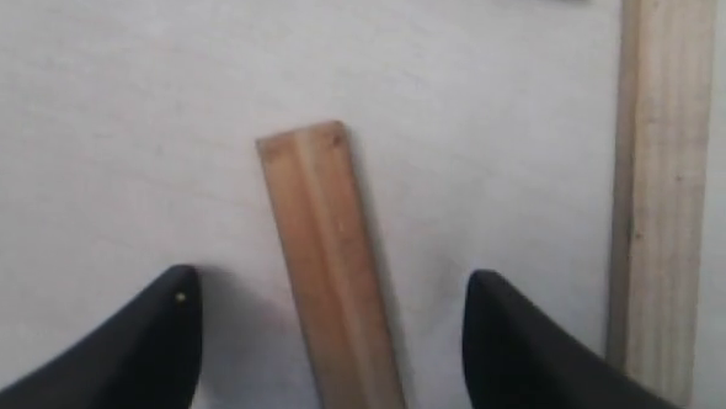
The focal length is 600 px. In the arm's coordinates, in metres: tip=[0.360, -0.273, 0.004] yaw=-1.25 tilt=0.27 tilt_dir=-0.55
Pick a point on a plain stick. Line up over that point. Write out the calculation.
Plain stick: at (660, 153)
Spot straight below the gripper: (329, 292)
Error right in the picture ≈ 0.076 m
Error up in the picture ≈ 0.028 m
Picture right, in the arm's axes = (cos(yaw), sin(yaw)) = (cos(-1.25), sin(-1.25)) = (0.315, -0.949)
Picture up, in the arm's axes = (-sin(yaw), cos(yaw)) = (0.949, 0.315)
Move = error right · picture right + error up · picture up = 0.076 · (0.315, -0.949) + 0.028 · (0.949, 0.315) = (0.051, -0.063) m
New position = tip + move = (0.360, -0.273) + (0.051, -0.063) = (0.411, -0.336) m
Length of the move = √(0.051² + (-0.063)²) = 0.081 m
Lined up before the move (within 0.02 m)? 0.081 ≥ 0.02, so no
